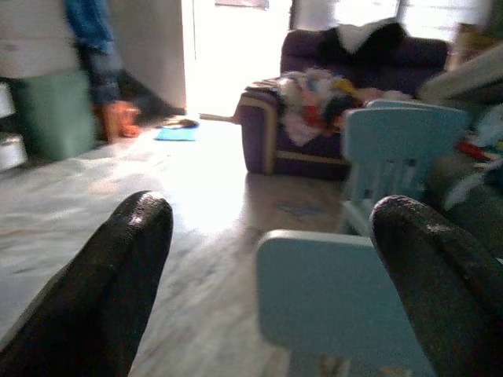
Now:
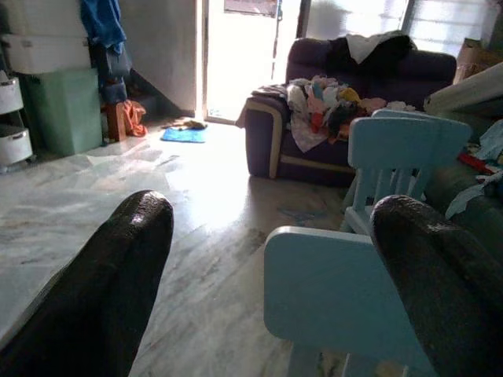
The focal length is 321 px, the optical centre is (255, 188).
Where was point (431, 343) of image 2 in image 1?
on the gripper
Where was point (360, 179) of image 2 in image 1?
[357, 172]
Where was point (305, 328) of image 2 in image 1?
[302, 335]
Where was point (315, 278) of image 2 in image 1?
[310, 283]
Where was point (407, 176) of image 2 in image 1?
[405, 167]
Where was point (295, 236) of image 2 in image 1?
[288, 240]
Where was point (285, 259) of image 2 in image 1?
[278, 264]
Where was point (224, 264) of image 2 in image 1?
[222, 264]
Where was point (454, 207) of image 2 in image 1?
[454, 197]
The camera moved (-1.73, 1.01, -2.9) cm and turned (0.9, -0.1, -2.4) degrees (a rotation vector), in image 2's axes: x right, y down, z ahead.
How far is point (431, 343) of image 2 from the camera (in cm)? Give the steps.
Match in image 1: it moves with the camera, so can't triangulate
Depth ≈ 7.6 cm
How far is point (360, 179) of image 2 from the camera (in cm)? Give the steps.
Match in image 1: (357, 172)
Lens distortion: small
With the camera's turn undone = (357, 172) rotated by (-0.9, 0.1, 2.4) degrees = (358, 181)
Parallax in x = 358 - 360 = -2 px, too small to triangulate
Depth ≈ 124.0 cm
